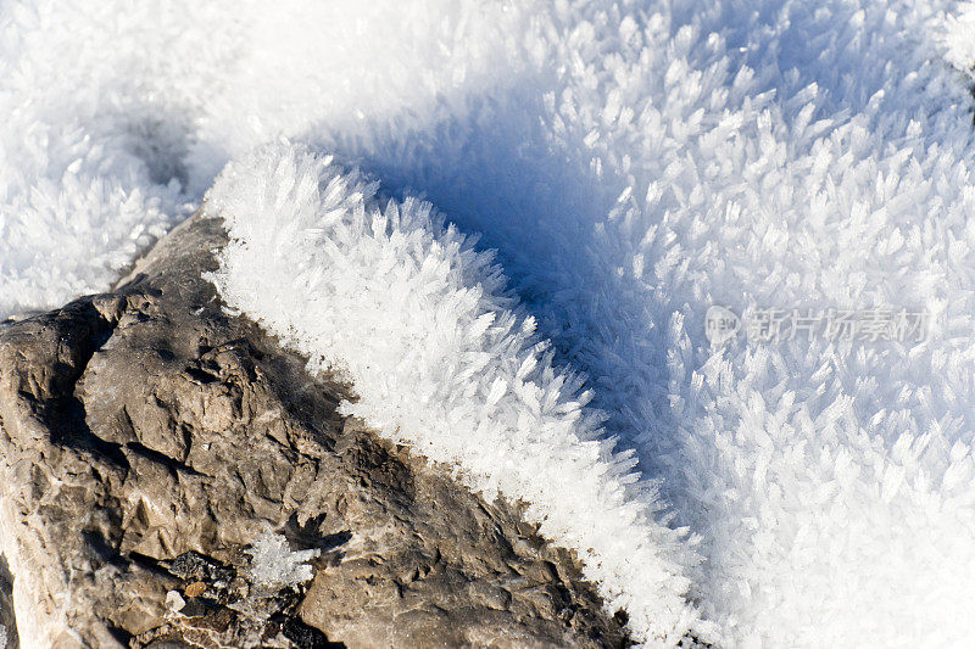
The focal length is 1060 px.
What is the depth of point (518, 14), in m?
0.70
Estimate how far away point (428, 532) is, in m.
0.50
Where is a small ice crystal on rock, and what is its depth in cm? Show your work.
Pixel: (279, 563)
Edge pixels: (246, 550), (313, 572)
Size in pixels = sqrt((313 - 246)**2 + (572 - 550)**2) = 71 px
Actual size ~ 3.3 cm
Depth = focal length * actual size / size in pixels = 1060 * 3.3 / 71 = 49.3 cm
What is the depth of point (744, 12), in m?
0.73
